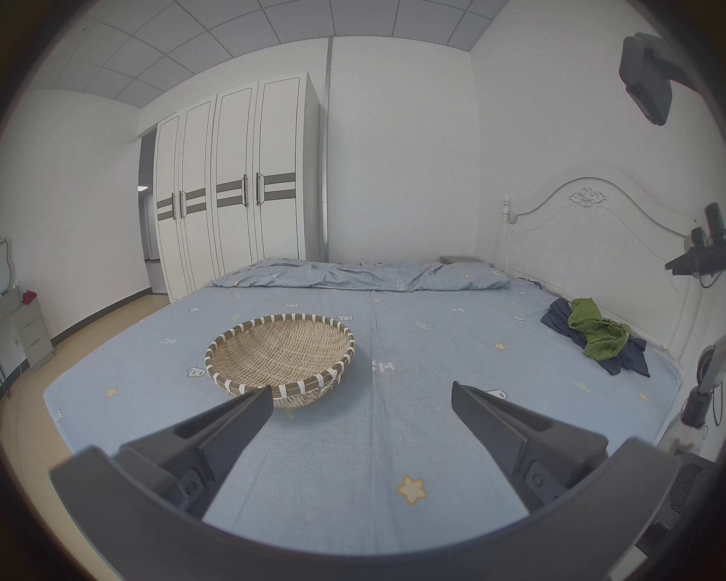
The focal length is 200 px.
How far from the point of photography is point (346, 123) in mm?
1502

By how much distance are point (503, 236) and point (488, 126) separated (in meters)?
1.124

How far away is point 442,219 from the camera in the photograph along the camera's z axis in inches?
70.59

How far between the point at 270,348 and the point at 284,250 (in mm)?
1112

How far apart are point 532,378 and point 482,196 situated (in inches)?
75.03

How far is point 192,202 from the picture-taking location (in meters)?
1.215

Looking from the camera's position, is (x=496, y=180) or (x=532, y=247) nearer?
(x=532, y=247)

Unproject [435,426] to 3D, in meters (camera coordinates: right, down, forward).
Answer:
(0.111, 0.210, 0.256)

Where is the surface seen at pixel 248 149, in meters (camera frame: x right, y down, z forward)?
(-0.839, -1.035, 1.120)

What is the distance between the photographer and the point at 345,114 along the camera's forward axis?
1470 millimetres

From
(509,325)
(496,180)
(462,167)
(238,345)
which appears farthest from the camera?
(462,167)

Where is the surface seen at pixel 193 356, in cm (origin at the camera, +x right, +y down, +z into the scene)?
(-41.7, 16.2, 37.5)

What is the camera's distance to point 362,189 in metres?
1.715

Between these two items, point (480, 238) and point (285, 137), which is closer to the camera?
point (285, 137)

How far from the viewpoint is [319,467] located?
195mm

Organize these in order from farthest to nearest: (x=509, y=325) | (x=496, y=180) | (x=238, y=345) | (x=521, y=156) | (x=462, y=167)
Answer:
(x=462, y=167)
(x=496, y=180)
(x=521, y=156)
(x=509, y=325)
(x=238, y=345)

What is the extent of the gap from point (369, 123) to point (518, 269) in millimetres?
1804

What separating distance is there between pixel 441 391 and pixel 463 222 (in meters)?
1.919

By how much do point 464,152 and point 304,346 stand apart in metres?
2.210

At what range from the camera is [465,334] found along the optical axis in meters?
0.511

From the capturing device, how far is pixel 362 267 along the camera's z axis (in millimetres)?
1106

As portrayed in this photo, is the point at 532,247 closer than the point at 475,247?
Yes

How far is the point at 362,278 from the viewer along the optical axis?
0.921m
